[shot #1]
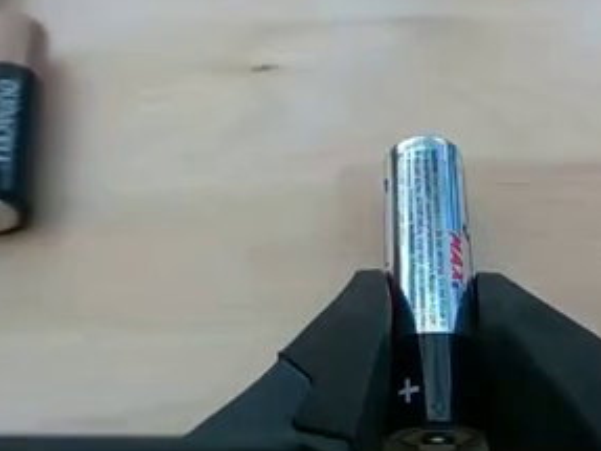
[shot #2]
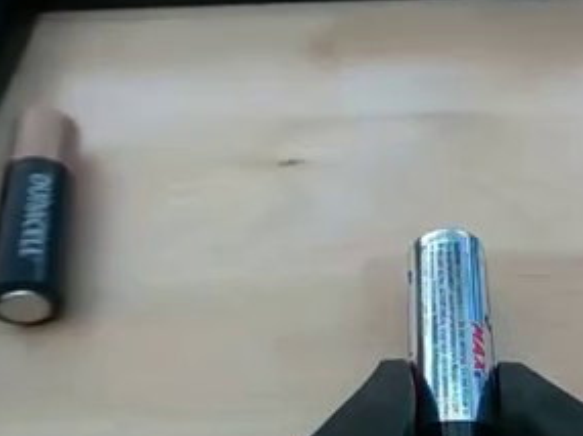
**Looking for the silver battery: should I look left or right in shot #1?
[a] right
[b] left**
a

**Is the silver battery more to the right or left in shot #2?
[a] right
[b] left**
a

